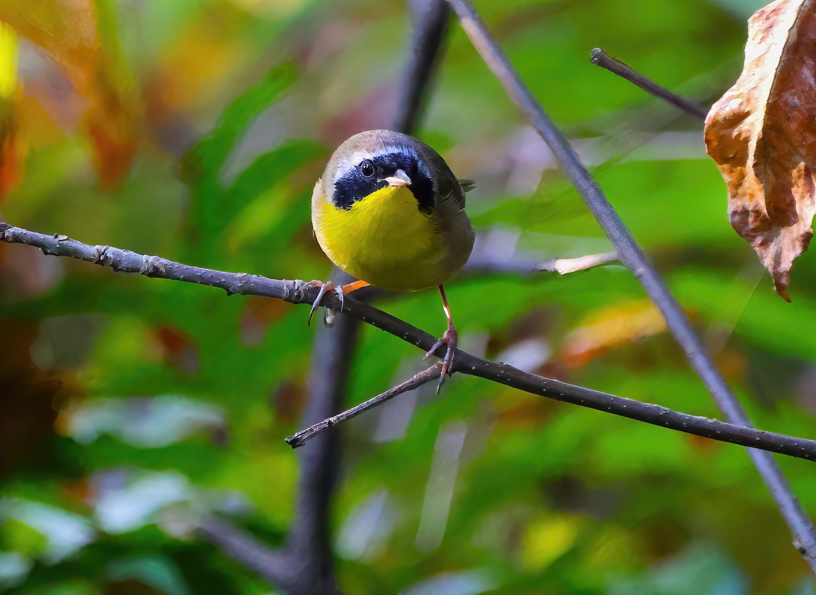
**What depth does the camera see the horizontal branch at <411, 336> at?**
approximately 12.2 inches

